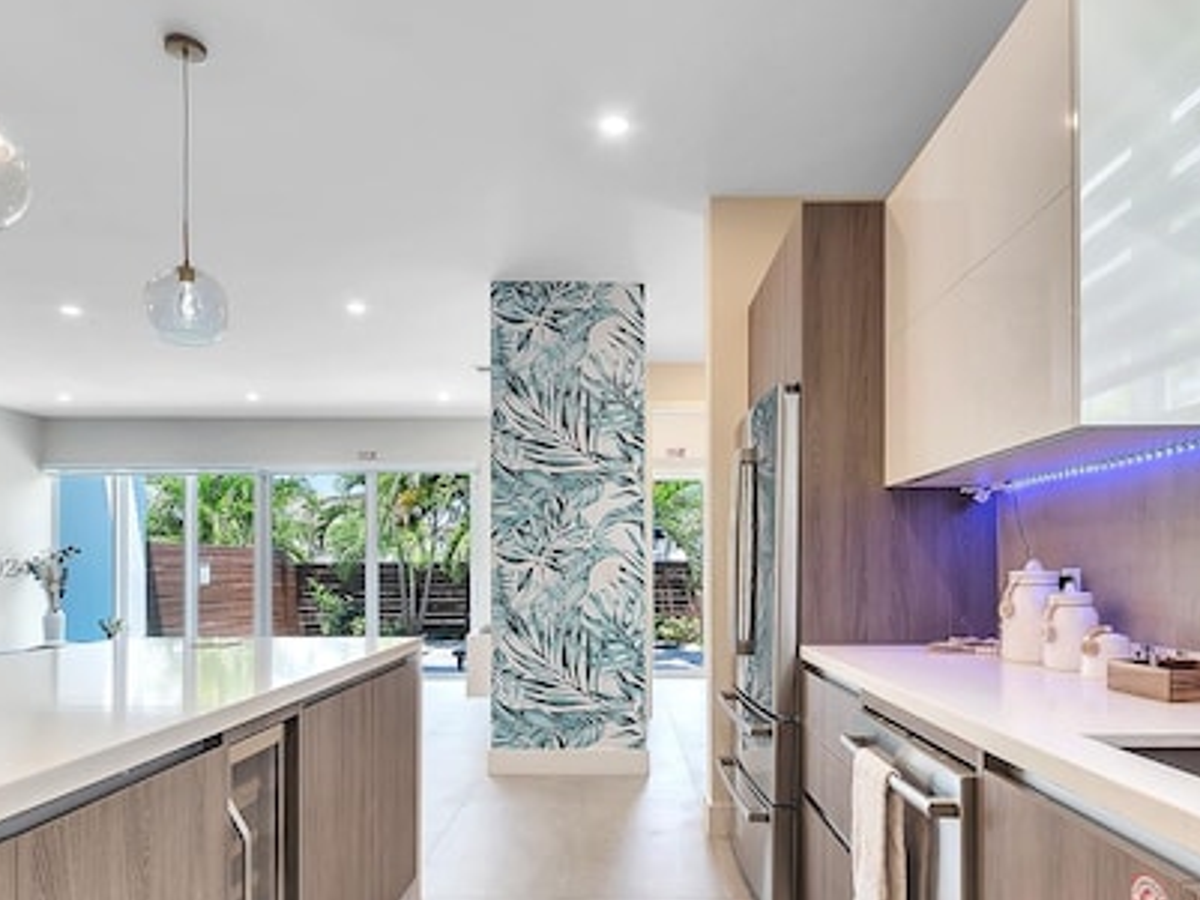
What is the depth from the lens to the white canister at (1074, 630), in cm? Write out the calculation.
Edges: (1076, 590), (1065, 670)
True span across the line of sight ≈ 18.7 cm
Apparent span = √((1076 − 1065)² + (670 − 590)²) = 81 px
Focal length ≈ 850 px
Depth = focal length × true span ÷ apparent span = 850 × 18.7 ÷ 81 = 196.2 cm
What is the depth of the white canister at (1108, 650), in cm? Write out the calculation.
Edges: (1080, 674), (1126, 635)
True span across the line of sight ≈ 12.7 cm
Apparent span = √((1126 − 1080)² + (674 − 635)²) = 60 px
Depth = focal length × true span ÷ apparent span = 850 × 12.7 ÷ 60 = 179.9 cm
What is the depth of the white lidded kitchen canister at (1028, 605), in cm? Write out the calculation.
Edges: (1036, 559), (1012, 662)
True span across the line of sight ≈ 26.3 cm
Apparent span = √((1036 − 1012)² + (662 − 559)²) = 106 px
Depth = focal length × true span ÷ apparent span = 850 × 26.3 ÷ 106 = 210.9 cm
